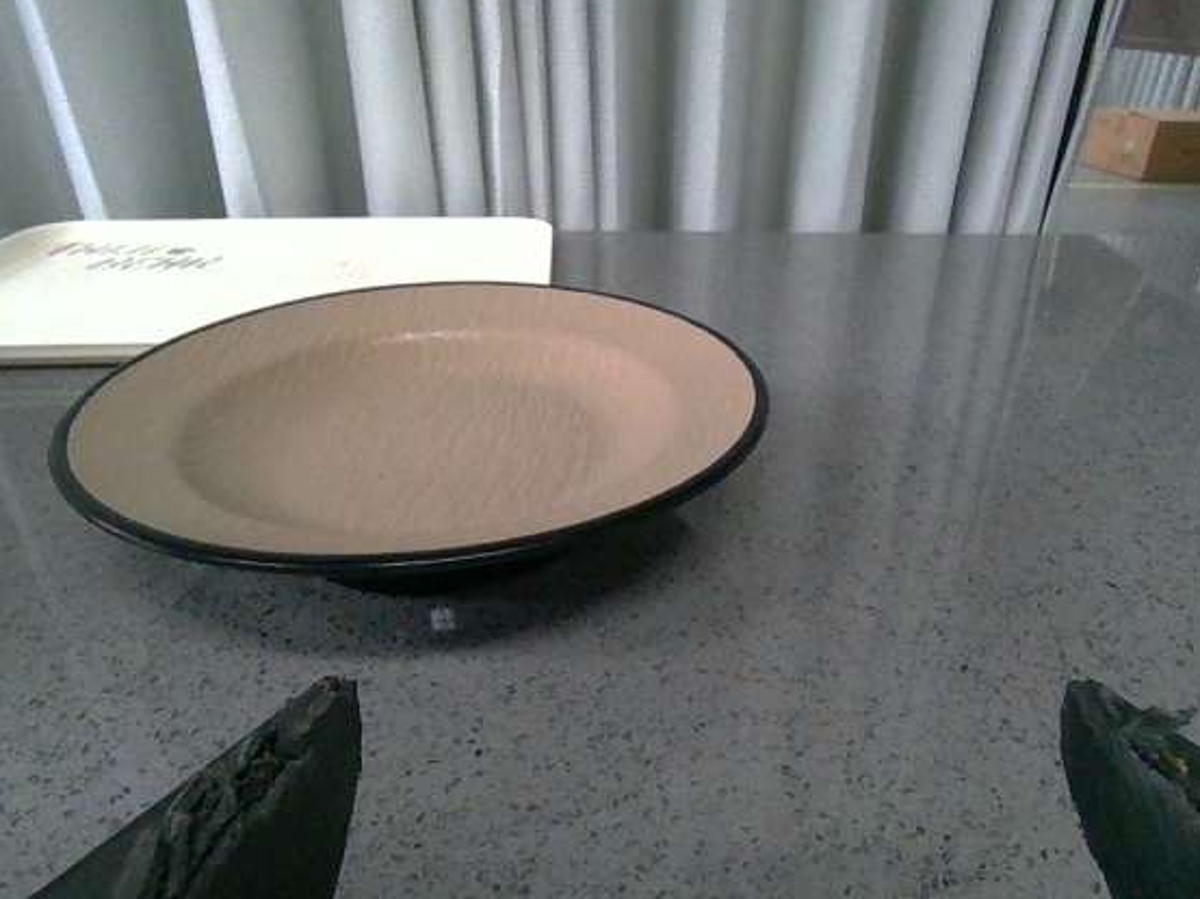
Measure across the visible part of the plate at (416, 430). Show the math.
Physical size ~ 20.8 cm
Edge pixels: (50, 457), (765, 409)
Apparent size = sqrt((765 - 50)**2 + (457 - 409)**2) = 717 px
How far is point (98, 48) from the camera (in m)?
0.631
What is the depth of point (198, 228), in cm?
65.0
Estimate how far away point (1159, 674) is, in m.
0.241
